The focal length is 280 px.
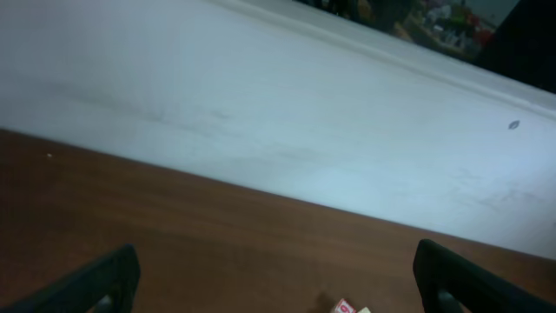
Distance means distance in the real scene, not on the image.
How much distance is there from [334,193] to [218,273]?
0.317m

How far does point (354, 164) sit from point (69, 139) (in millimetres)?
607

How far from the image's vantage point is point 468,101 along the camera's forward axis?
1.633 feet

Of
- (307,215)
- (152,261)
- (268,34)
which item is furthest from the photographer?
(307,215)

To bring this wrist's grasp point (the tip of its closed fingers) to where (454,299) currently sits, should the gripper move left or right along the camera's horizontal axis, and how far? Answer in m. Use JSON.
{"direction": "right", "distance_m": 0.049}

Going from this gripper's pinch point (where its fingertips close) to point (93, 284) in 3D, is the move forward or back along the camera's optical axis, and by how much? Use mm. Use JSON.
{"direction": "back", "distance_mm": 24}

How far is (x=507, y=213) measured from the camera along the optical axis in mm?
691

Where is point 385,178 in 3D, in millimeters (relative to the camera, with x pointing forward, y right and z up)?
(630, 238, -48)

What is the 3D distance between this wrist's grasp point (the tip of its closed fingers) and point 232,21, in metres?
0.415

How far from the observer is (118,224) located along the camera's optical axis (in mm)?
499

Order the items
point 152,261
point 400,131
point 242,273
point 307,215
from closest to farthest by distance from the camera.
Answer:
point 152,261
point 242,273
point 400,131
point 307,215

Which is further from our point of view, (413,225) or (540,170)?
(413,225)

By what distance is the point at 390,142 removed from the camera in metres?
0.564

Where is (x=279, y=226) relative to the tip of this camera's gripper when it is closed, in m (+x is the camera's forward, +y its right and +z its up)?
(0.507, 0.002, -0.114)

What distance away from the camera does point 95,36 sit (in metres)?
0.451

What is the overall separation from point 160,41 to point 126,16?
0.057 m

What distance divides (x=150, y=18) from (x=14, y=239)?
401 millimetres

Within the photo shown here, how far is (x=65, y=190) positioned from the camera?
51.5cm

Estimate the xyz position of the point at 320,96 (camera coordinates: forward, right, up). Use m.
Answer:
(0.503, 0.073, 0.109)

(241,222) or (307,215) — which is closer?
(241,222)

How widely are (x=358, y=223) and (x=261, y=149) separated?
0.301 meters

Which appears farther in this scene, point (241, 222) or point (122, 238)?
point (241, 222)

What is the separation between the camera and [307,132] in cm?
55.6

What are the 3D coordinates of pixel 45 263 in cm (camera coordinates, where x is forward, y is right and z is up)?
(42.1, -35.3, -16.0)

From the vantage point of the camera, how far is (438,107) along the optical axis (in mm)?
508

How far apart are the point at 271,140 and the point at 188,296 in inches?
12.29

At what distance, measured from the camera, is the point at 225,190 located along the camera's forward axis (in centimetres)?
62.8
